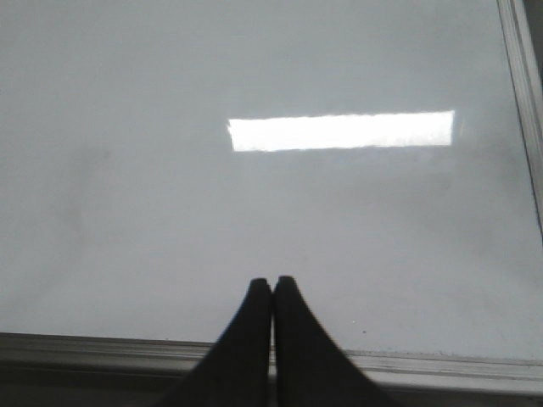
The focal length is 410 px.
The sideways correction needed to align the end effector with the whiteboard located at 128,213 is 4.2 inches left.
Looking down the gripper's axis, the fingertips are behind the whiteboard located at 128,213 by 7.5 inches.
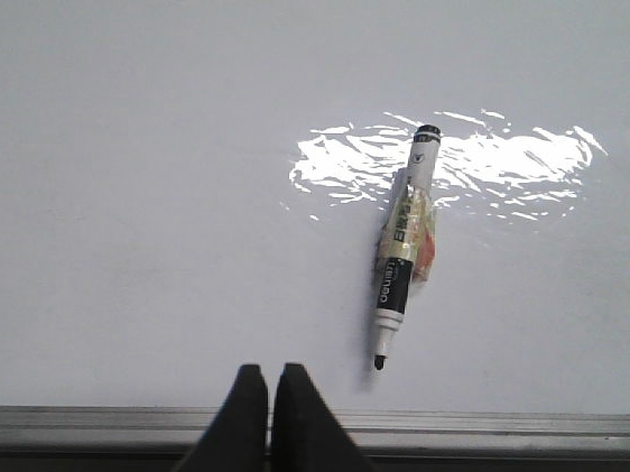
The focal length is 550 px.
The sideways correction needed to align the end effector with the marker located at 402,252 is 2.8 inches right.
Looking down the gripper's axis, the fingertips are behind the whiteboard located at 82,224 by 7.7 inches.
